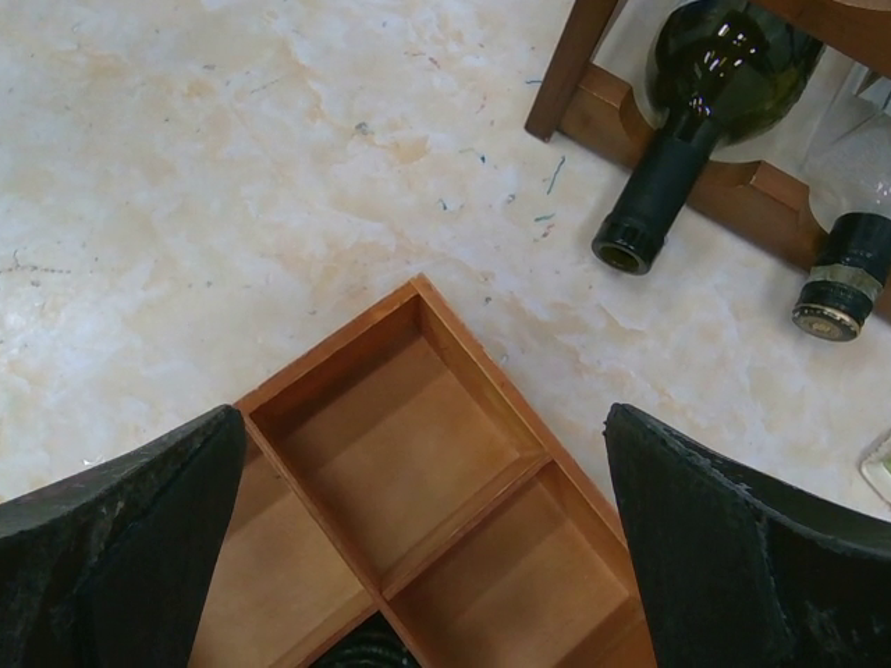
<question>Would you agree or disagree with calling it a mistake to say the bottle at (730, 63) is left of the gripper from the camera's view?</question>
<answer>agree</answer>
<question>Laying a cloth over one half of the frame, left or right, which half leaves the bottle at (730, 63) uncovered?</question>
<answer>left</answer>
